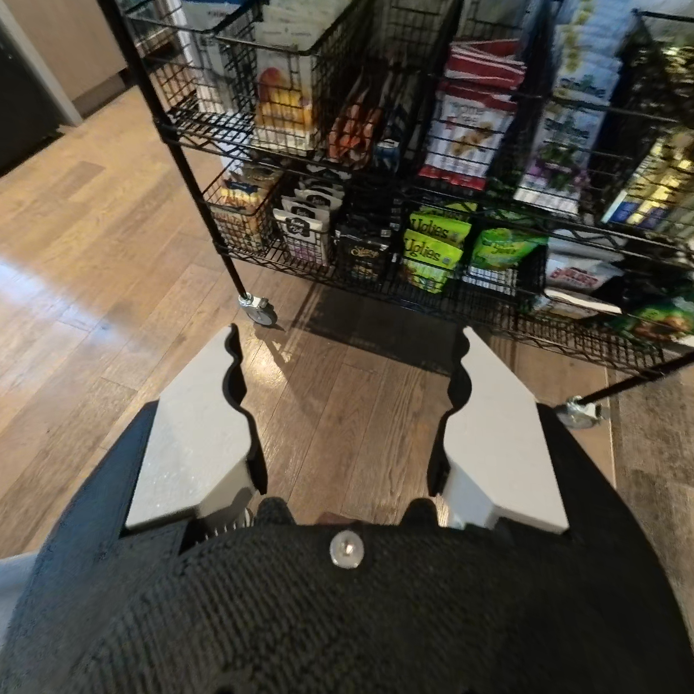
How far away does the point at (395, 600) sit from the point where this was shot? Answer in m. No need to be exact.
~0.04 m
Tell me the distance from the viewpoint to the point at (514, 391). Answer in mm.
~89 mm
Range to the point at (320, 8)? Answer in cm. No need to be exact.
~47 cm
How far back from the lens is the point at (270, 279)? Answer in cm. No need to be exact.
~133 cm
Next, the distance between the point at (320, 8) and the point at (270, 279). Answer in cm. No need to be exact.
~94 cm
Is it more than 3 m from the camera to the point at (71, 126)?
nope
